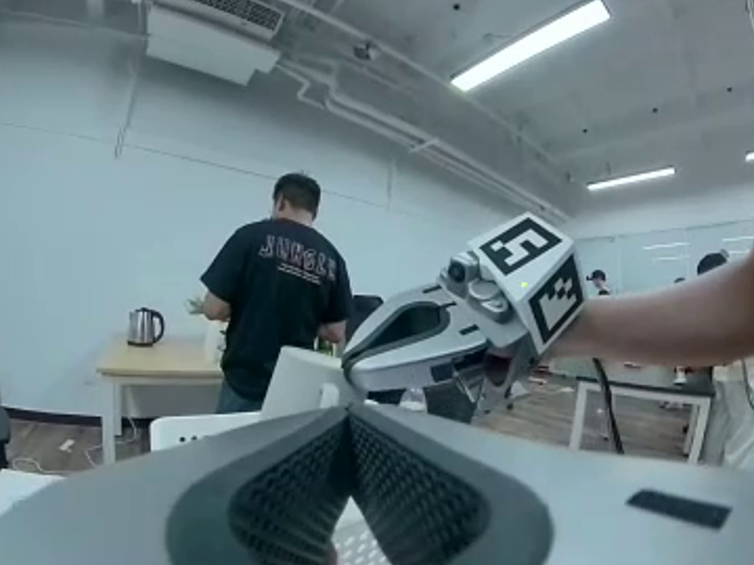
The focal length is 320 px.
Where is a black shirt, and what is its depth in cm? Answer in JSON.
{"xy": [275, 310], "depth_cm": 105.7}
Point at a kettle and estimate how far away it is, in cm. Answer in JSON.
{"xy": [143, 327], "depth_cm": 170.7}
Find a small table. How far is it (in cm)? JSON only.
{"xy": [166, 369], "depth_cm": 130.8}
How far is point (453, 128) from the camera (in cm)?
380.6
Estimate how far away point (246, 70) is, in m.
2.345
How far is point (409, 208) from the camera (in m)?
3.696
